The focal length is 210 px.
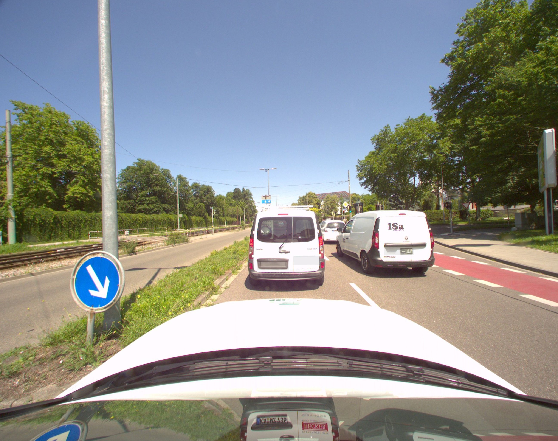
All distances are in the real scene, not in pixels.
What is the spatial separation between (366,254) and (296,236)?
8.28ft

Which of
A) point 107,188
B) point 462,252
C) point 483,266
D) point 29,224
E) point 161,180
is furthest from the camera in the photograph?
point 161,180

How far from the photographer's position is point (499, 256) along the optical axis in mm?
7475

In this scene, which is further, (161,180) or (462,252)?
(161,180)

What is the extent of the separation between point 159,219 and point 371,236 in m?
38.8

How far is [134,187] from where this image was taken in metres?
45.5

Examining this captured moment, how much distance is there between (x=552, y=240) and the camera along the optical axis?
367 inches

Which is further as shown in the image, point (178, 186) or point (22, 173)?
point (178, 186)

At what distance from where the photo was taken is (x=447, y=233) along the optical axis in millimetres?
20086

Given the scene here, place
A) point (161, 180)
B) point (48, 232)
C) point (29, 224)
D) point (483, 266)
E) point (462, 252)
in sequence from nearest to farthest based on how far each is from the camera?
point (483, 266) < point (462, 252) < point (29, 224) < point (48, 232) < point (161, 180)

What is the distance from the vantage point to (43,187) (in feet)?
78.3

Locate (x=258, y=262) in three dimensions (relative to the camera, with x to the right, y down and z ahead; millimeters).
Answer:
(-521, 916, 4523)

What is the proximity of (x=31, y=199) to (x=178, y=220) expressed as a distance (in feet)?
65.3

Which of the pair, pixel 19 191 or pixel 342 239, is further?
pixel 19 191

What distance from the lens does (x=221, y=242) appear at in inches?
639

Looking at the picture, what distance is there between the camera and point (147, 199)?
133 ft

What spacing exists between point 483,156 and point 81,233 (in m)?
38.2

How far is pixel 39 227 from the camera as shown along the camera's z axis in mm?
18344

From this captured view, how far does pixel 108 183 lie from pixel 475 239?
43.9 meters

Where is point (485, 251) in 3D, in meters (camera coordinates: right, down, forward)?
(8.33, 1.30, 8.57)

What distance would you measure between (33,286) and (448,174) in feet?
158

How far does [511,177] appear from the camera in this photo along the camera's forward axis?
50.7ft

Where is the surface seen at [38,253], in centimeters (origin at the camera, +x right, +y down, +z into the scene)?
(-1533, 212, 1308)
